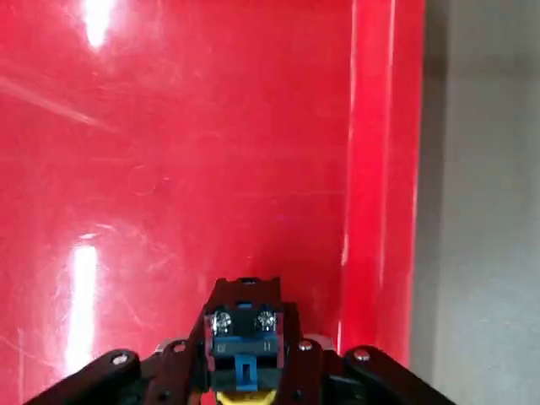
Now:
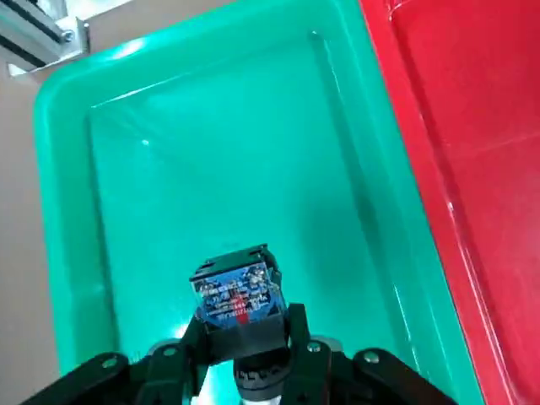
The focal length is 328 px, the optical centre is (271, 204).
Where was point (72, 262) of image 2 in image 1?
out of view
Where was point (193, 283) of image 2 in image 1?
moved
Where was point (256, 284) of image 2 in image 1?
moved
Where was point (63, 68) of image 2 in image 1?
out of view
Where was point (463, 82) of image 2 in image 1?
[18, 100]
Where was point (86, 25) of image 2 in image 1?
out of view
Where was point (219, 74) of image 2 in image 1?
out of view
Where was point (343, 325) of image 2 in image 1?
out of view
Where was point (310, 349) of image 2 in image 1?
on the gripper
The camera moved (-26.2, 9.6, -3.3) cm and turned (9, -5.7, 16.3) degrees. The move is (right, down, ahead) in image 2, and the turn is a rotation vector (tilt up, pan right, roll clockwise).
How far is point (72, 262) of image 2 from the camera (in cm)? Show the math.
In image 1: out of view, so can't triangulate
Estimated depth ≈ 24.8 cm
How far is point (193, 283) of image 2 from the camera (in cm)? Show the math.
In image 1: it moved, so can't triangulate
Estimated depth ≈ 13.2 cm
